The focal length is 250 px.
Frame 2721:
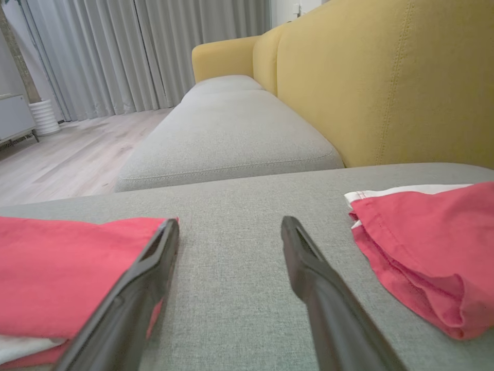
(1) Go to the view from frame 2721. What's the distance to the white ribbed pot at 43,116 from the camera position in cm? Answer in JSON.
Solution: {"estimate_cm": 266}
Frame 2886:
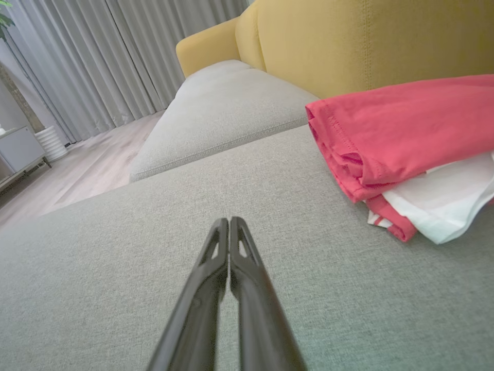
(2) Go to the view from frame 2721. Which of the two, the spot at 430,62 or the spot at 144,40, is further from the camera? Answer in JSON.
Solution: {"estimate": "spot at 144,40"}
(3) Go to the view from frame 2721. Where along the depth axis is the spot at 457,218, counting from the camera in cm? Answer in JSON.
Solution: {"estimate_cm": 21}
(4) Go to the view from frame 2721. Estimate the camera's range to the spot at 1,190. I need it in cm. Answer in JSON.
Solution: {"estimate_cm": 145}
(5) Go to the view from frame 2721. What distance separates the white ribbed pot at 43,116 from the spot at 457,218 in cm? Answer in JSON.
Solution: {"estimate_cm": 354}
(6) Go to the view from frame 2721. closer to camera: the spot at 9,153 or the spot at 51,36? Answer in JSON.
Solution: {"estimate": "spot at 9,153"}
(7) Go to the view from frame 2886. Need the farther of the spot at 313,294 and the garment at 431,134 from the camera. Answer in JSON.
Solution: {"estimate": "garment at 431,134"}
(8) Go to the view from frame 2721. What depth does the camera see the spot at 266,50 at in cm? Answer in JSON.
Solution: {"estimate_cm": 166}
